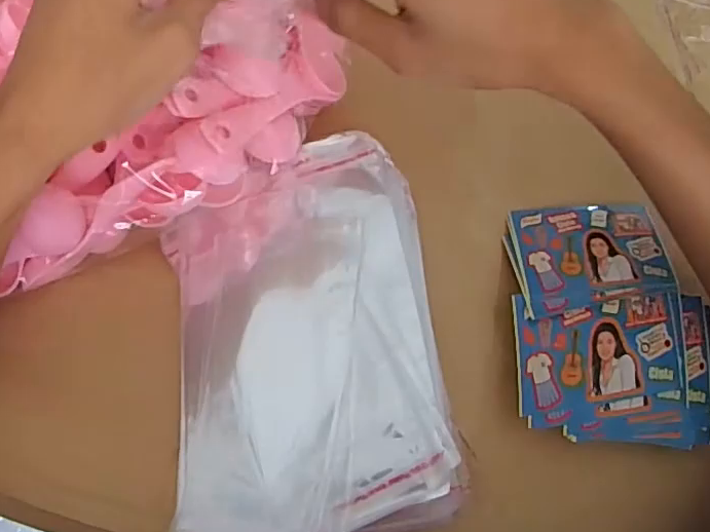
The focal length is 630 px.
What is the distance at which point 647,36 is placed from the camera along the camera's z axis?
15.53 inches

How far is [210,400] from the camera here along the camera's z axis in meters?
0.297

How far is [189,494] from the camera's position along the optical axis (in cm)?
28.2

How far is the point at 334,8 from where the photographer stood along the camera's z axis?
25.8cm

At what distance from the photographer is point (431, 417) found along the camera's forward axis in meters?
0.285

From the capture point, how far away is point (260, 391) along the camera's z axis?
29.1 cm

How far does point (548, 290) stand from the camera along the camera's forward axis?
31.2 centimetres

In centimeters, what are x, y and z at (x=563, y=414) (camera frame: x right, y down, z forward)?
(10.6, 7.4, 29.4)

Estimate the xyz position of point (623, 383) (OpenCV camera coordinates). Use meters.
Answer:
(0.139, 0.062, 0.295)

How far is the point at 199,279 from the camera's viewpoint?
0.322 metres

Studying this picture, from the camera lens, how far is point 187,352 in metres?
0.308

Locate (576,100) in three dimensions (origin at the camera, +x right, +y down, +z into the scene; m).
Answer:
(0.095, -0.061, 0.244)
